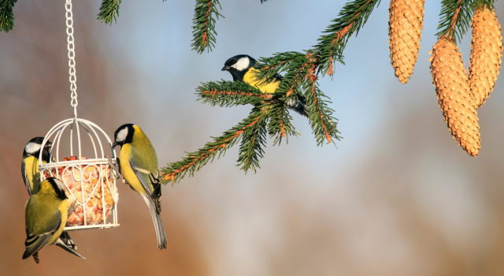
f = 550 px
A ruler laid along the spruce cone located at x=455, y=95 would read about 12.5 centimeters.
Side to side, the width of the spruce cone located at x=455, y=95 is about 3.4 centimeters.
